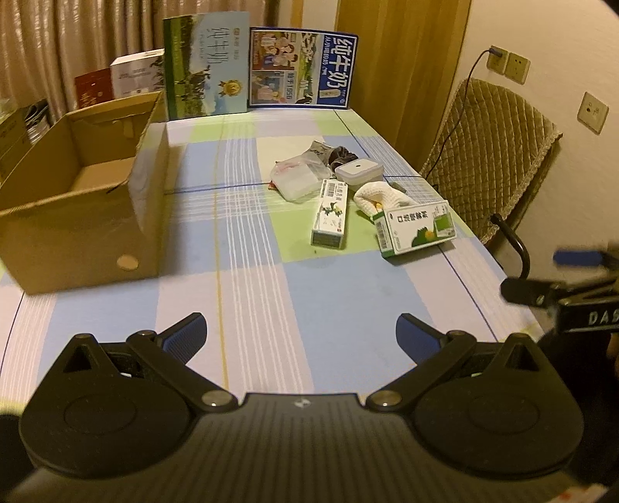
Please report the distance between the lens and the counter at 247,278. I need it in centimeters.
About 32.4 centimeters from the camera.
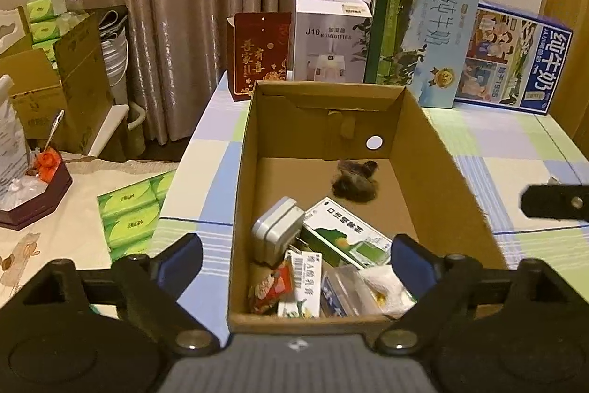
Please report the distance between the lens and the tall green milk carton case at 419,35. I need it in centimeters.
About 59.6 centimeters from the camera.
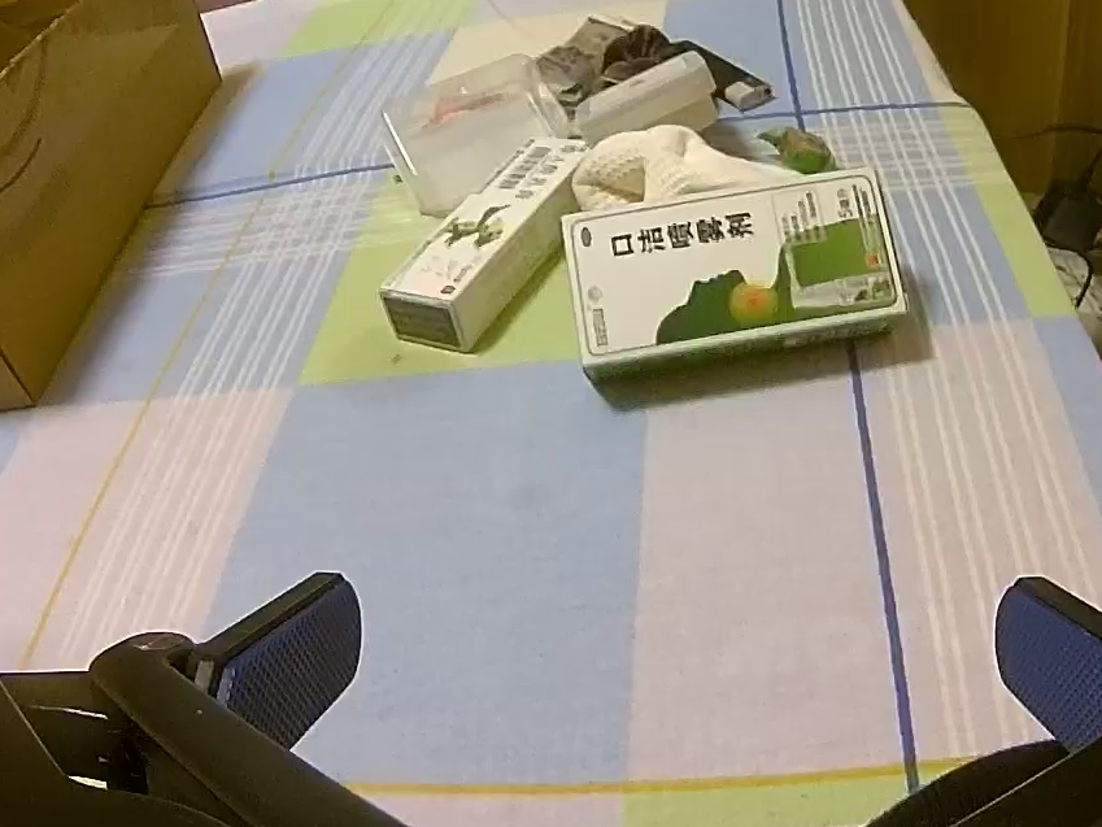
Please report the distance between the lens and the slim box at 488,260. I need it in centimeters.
About 38.5 centimeters from the camera.
